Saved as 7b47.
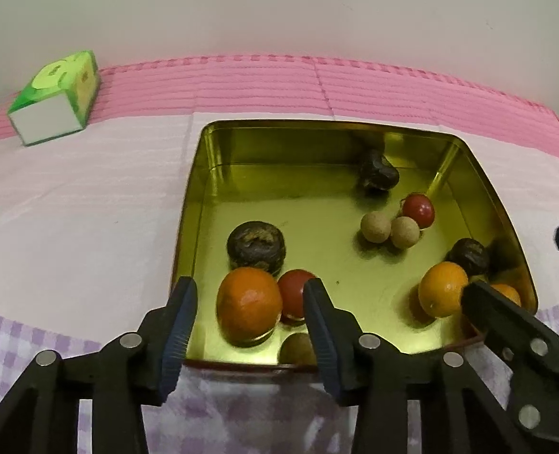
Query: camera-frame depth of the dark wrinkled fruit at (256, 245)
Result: Somewhere near 0.182 meters.
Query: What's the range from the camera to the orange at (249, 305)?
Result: About 0.147 meters.
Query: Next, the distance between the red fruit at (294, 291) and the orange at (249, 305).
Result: About 0.031 meters, straight-line.
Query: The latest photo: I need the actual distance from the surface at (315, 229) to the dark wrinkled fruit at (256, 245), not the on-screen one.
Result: The distance is about 0.059 meters.
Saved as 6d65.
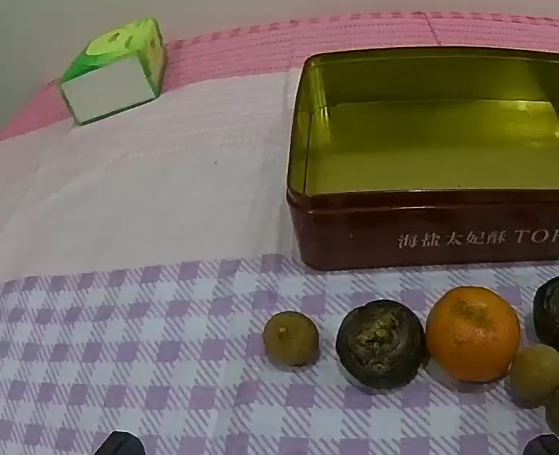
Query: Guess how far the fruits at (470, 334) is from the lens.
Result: Somewhere near 0.162 meters.
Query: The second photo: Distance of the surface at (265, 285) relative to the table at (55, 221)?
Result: About 0.203 meters apart.
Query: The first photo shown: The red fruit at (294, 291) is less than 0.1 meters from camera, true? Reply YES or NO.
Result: NO
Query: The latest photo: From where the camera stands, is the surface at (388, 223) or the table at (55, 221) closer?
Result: Pretty sure it's the surface at (388, 223).
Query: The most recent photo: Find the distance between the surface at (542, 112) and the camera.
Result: I'd estimate 0.315 meters.
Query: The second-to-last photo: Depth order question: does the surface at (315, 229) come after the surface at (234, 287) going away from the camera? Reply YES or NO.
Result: YES
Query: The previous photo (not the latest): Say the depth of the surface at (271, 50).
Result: Roughly 0.387 meters from the viewpoint.
